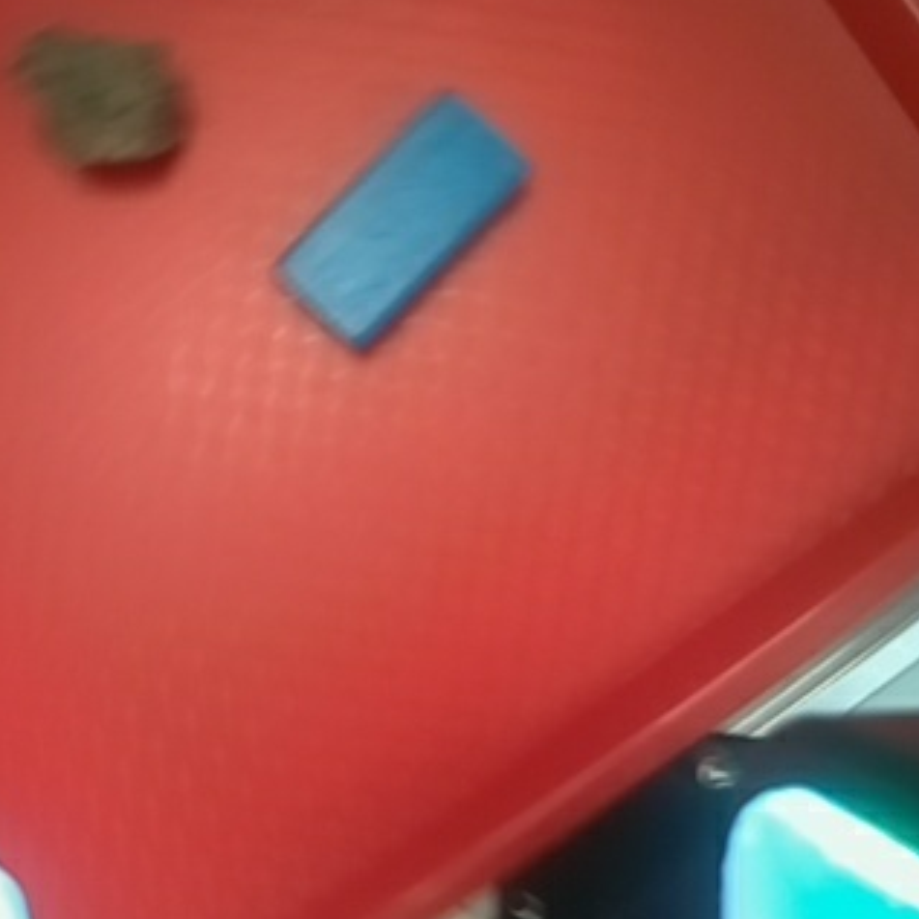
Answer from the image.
Check whether the width of the small bright blue rectangular block at x=404, y=221 is under 0.073 metres. Return JSON.
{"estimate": true}
Camera distance of the small bright blue rectangular block at x=404, y=221, in meters? Roughly is fine. Return JSON.
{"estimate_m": 0.23}
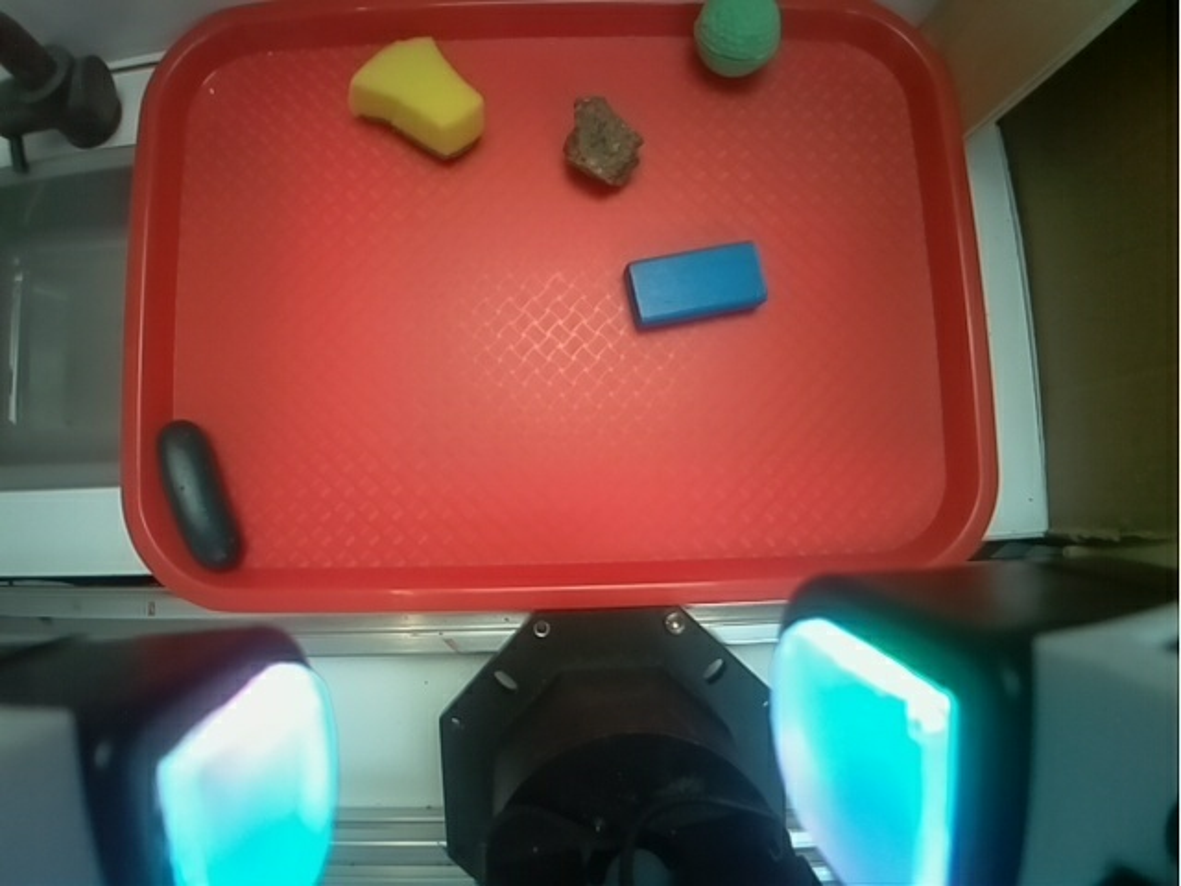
Check whether the width of the brown rock at x=604, y=141 is under 0.02 metres. Return JSON.
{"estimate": false}
Camera distance of the brown rock at x=604, y=141, in meters? Roughly is fine. Return JSON.
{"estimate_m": 0.28}
